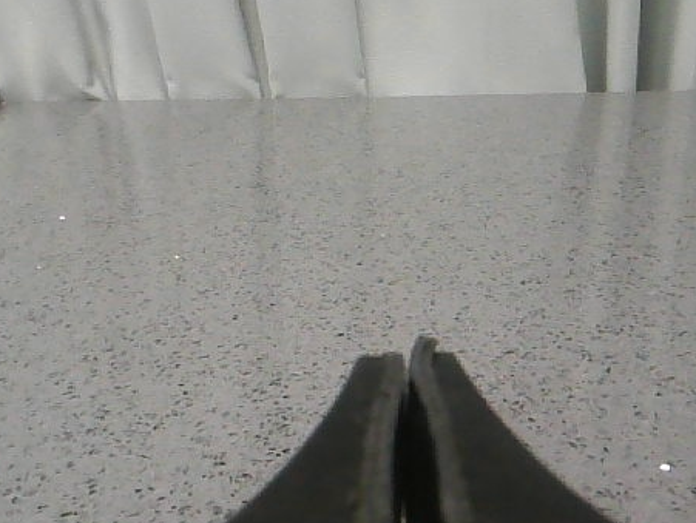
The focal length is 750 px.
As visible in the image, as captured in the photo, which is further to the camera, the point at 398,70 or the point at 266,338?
the point at 398,70

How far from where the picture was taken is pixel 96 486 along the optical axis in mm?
239

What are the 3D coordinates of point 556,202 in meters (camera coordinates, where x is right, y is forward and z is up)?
(0.118, 0.422, 0.033)

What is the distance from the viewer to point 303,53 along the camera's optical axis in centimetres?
66.4

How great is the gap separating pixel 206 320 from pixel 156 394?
5.2 centimetres

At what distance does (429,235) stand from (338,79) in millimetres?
325

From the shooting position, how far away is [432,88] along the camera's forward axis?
674 mm

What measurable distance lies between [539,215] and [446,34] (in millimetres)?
301

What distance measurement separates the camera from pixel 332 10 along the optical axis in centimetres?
64.3

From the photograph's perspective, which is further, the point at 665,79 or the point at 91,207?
the point at 665,79

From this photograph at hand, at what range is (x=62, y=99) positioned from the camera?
2.349 ft

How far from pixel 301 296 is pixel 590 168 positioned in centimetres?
23.0

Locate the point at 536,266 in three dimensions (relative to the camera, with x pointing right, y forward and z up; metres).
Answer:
(0.089, 0.351, -0.002)

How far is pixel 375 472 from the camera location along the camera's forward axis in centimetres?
8.4

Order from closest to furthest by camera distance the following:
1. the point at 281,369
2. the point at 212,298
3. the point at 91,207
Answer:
the point at 281,369 → the point at 212,298 → the point at 91,207

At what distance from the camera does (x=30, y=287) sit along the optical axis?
36.7cm

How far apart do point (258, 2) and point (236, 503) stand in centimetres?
51.2

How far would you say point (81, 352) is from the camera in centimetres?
31.0

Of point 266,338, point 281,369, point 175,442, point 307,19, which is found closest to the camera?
point 175,442

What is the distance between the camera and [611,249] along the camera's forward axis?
36.1 centimetres

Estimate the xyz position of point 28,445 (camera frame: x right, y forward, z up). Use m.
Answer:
(-0.103, 0.260, -0.059)

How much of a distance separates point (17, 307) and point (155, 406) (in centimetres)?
11.2

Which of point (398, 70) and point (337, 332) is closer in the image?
point (337, 332)
